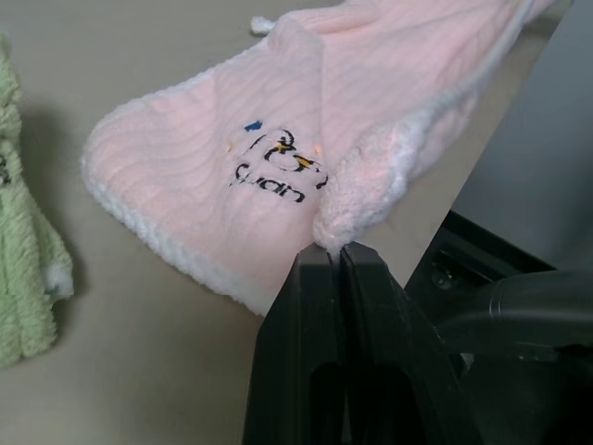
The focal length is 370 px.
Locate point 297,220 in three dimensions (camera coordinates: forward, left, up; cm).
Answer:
(12.8, 0.0, 0.1)

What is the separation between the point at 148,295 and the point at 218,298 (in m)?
0.03

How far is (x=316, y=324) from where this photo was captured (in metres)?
0.06

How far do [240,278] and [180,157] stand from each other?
6.9 cm

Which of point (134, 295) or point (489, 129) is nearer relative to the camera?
point (134, 295)

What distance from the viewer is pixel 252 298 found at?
12.5 cm

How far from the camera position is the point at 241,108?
0.18 m

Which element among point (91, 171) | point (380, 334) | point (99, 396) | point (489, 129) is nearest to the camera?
point (380, 334)

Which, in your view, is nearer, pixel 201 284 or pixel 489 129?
pixel 201 284

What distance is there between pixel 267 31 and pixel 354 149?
0.22m

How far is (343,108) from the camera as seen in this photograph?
0.616 feet

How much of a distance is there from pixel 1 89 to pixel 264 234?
0.11 metres

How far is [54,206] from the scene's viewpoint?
0.16 m

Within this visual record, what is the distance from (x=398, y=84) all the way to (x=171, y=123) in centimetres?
12.7

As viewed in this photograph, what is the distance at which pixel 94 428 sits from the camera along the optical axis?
110mm

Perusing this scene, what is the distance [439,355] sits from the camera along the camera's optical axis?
61 millimetres

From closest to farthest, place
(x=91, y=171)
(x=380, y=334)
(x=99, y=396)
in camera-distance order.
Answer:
(x=380, y=334) → (x=99, y=396) → (x=91, y=171)

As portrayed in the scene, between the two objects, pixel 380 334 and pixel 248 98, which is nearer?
pixel 380 334

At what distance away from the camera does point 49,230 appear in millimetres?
134

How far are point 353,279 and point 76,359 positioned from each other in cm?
10.4

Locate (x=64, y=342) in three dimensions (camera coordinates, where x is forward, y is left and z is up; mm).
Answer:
(124, 80, -41)

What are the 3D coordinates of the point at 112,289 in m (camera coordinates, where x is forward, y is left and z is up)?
(0.139, 0.070, -0.025)

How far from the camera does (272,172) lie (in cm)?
14.3
